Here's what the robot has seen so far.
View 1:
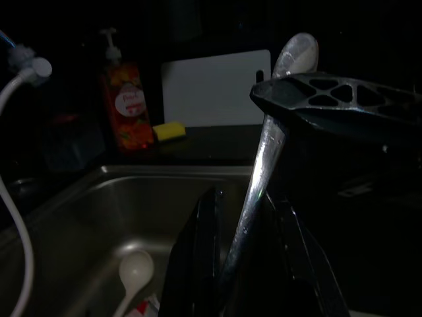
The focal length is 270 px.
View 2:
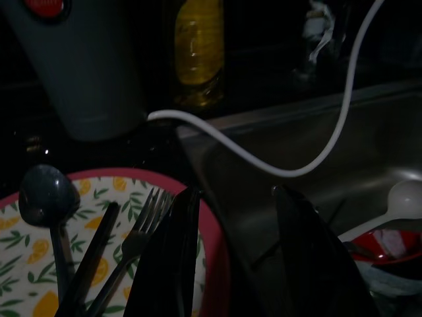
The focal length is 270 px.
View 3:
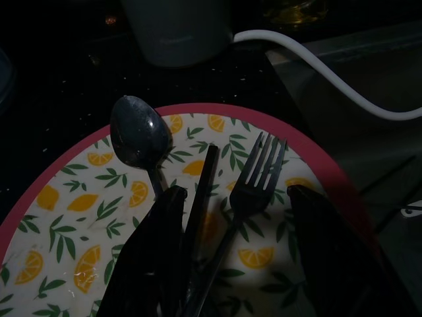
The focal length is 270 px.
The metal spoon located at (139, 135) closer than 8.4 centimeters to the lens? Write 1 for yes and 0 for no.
0

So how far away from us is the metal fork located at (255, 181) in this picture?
16.6 centimeters

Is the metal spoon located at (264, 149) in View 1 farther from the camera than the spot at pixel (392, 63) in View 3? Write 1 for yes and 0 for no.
0

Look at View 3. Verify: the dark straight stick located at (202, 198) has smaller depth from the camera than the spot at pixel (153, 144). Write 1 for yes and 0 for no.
1

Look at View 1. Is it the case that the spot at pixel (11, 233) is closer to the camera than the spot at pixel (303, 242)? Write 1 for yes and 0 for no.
0

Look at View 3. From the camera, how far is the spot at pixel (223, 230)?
15.1 centimeters

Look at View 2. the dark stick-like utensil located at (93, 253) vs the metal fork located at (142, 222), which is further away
the metal fork

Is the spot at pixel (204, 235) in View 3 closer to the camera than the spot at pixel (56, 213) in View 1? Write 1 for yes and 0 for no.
1

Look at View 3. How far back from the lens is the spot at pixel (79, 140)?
23.5 centimeters

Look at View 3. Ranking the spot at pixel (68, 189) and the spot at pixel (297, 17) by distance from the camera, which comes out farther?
the spot at pixel (297, 17)

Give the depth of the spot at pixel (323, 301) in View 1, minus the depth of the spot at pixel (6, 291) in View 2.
-10.5 centimeters

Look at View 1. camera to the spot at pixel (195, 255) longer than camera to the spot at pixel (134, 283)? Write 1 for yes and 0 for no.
0

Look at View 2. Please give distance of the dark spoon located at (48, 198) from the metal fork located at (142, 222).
8.0 centimeters

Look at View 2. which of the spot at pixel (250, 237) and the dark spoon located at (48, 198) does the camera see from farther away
the spot at pixel (250, 237)

